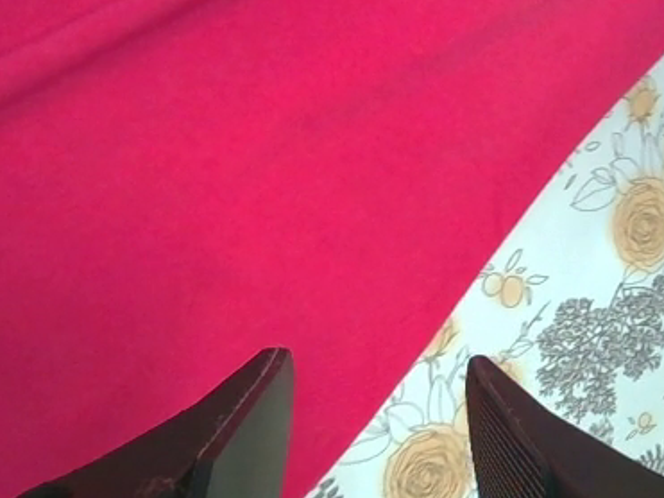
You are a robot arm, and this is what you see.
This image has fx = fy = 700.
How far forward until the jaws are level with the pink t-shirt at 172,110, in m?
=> about 0.095 metres
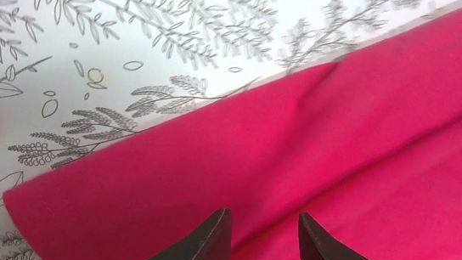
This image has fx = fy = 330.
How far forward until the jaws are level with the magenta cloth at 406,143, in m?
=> about 0.071 metres
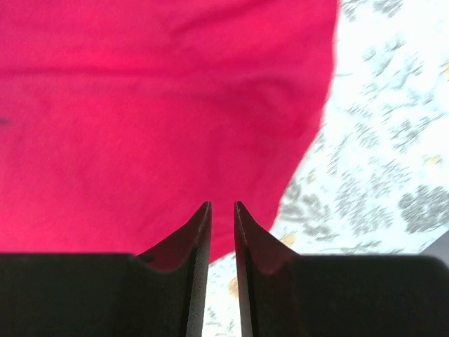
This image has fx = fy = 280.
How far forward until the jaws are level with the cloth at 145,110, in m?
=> about 0.104 metres
